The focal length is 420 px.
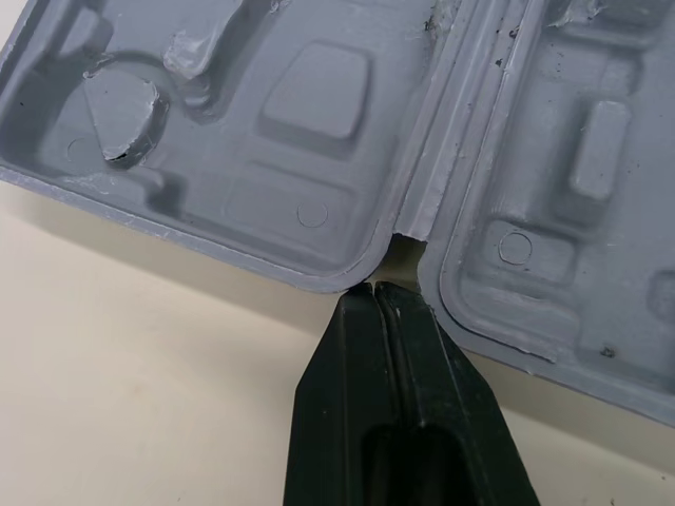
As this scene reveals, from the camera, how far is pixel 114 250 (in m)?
0.126

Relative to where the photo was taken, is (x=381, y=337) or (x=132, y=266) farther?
(x=132, y=266)

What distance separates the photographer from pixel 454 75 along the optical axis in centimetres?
9.7

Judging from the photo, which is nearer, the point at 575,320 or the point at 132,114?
the point at 575,320

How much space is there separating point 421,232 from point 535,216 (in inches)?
1.26

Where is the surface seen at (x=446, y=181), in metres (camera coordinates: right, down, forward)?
(0.023, -0.016, 0.091)

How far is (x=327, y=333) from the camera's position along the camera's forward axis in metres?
0.077

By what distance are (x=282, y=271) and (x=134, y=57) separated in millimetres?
84

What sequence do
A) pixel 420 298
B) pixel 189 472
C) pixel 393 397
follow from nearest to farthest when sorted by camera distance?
pixel 393 397, pixel 420 298, pixel 189 472

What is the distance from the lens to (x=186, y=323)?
0.387 ft

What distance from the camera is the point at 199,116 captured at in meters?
0.118

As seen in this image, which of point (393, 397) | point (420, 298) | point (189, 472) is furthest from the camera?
point (189, 472)

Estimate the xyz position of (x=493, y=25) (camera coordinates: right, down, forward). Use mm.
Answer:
(36, -55, 98)

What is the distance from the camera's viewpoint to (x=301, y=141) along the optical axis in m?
0.113

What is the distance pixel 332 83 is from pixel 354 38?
0.051 feet

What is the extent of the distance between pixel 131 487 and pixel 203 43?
122 millimetres

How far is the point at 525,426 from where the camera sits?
9.9 centimetres

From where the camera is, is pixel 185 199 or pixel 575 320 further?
pixel 185 199

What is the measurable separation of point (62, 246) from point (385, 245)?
106mm

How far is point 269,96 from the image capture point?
117 mm

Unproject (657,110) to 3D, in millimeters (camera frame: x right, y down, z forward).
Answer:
(78, -36, 102)

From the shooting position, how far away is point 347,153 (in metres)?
0.111

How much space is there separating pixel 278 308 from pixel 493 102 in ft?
0.244
